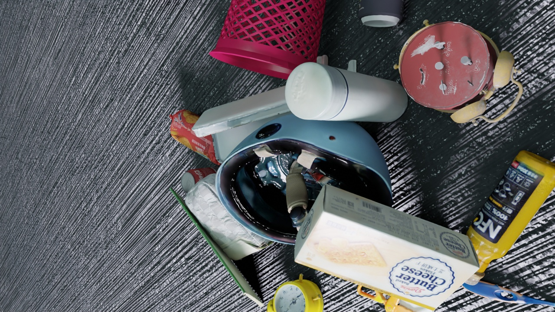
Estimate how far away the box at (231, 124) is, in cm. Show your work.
Opposite edges: (213, 140), (284, 86)
Physical size across the view ~ 16.3 cm
Size in pixels = sqrt((284 - 213)**2 + (140 - 86)**2) = 89 px
Focal length ~ 400 px
Depth = focal length * physical size / size in pixels = 400 * 16.3 / 89 = 73.3 cm
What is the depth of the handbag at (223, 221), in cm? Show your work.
Opposite edges: (197, 182), (254, 252)
Physical size across the view ~ 17.3 cm
Size in pixels = sqrt((254 - 197)**2 + (252 - 182)**2) = 90 px
Depth = focal length * physical size / size in pixels = 400 * 17.3 / 90 = 76.9 cm
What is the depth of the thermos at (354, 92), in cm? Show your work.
Opposite edges: (284, 89), (407, 95)
Physical size across the view ~ 16.5 cm
Size in pixels = sqrt((407 - 284)**2 + (95 - 89)**2) = 123 px
Depth = focal length * physical size / size in pixels = 400 * 16.5 / 123 = 53.7 cm
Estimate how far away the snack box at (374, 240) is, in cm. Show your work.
Opposite edges: (304, 220), (466, 280)
Physical size across the view ~ 22.6 cm
Size in pixels = sqrt((466 - 304)**2 + (280 - 220)**2) = 173 px
Depth = focal length * physical size / size in pixels = 400 * 22.6 / 173 = 52.3 cm
